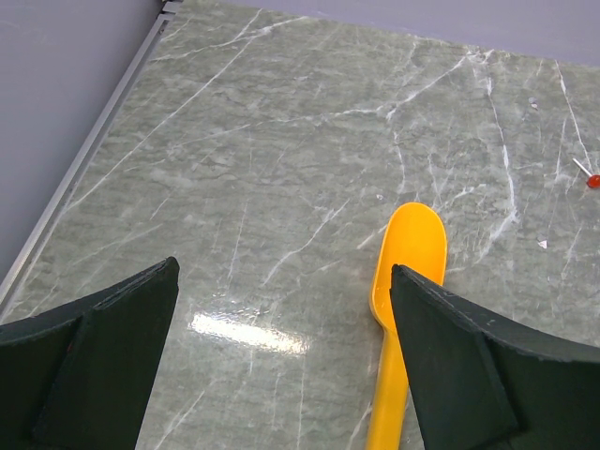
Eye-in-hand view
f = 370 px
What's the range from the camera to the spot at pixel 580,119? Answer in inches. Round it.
Roughly 18 inches.

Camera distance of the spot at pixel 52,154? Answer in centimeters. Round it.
Roughly 42 centimeters.

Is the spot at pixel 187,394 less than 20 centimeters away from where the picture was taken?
No.

